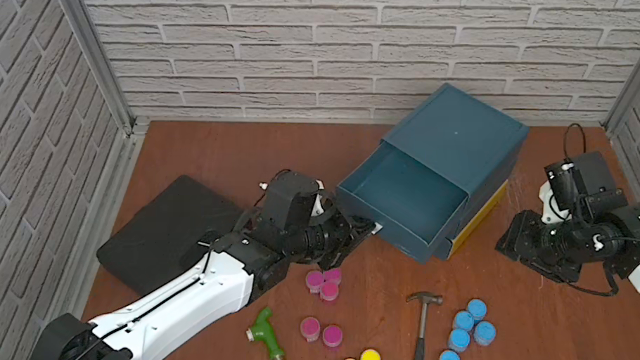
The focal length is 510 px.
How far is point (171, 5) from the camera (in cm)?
103.4
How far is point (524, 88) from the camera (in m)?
1.197
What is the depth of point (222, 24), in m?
1.065
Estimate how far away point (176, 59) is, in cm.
113.4
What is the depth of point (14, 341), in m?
0.858
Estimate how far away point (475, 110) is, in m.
0.952
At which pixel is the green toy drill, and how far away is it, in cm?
(262, 331), 88.8 cm
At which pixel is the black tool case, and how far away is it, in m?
(155, 213), 1.013 m
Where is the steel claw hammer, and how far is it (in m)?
(425, 298), 0.934 m
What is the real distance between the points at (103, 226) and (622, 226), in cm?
96.5
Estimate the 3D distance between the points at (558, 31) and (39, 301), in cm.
115.1
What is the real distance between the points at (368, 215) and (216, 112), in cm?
60.7
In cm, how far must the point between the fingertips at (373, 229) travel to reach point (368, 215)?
2.5
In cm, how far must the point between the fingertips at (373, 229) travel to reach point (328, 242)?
12.0
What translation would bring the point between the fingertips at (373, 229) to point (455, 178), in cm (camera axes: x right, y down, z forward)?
13.5, -8.2, 1.6
